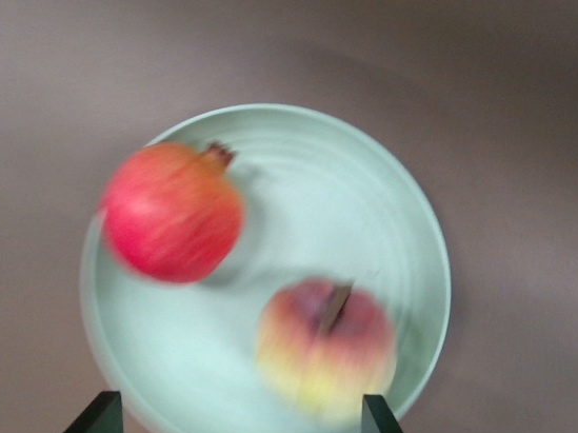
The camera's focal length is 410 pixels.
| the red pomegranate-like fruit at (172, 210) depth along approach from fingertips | 4.7 centimetres. |
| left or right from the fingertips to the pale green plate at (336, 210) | Right. |
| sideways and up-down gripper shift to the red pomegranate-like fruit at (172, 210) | Left: 3.8 centimetres, up: 7.7 centimetres. |
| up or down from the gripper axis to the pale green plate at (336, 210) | Up. |
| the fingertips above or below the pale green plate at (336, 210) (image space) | Below. |
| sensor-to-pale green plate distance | 26.0 centimetres. |
